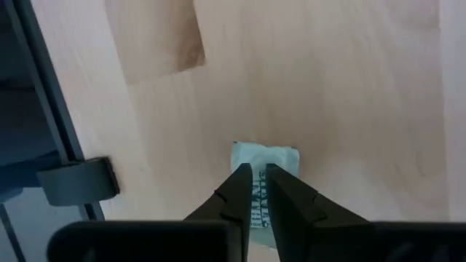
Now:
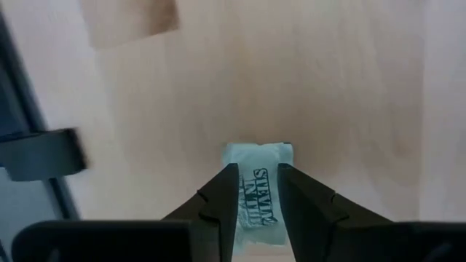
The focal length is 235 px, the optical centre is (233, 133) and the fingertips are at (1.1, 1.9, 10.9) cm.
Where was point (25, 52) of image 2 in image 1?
[65, 87]
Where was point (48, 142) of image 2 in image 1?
[84, 170]
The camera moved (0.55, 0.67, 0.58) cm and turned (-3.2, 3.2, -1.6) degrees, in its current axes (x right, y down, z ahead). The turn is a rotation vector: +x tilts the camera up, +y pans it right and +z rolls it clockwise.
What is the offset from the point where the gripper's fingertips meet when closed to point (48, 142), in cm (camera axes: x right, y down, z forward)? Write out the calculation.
Same point in image 1: (84, 170)
Lens distortion: small
Corrected for the turn = (84, 170) rotated by (3.2, -3.2, 1.6) degrees = (65, 153)
Shift in x = 65 - 48 = 17 px
Pixels from centre = 65 - 233 = -168 px
Depth = (focal length * move right - pixels from centre * move ahead) / shift = (235 * 0.55 - (-168) * 0.58) / 17 = (129.25 - (-97.44)) / 17 = 226.69 / 17 = 13.3 cm
Right of the camera = (x - centre x) * depth / focal length = (48 - 233) * 13.3 / 235 = -10.5 cm
Down from the camera = (y - centre y) * depth / focal length = (142 - 133) * 13.3 / 235 = 0.5 cm
Offset = (right, down, depth) - fingertips = (-10.5, 0.5, 13.3) - (1.1, 1.9, 10.9) = (-11.6, -1.4, 2.4) cm
Would the fingertips close on that exact spot? no
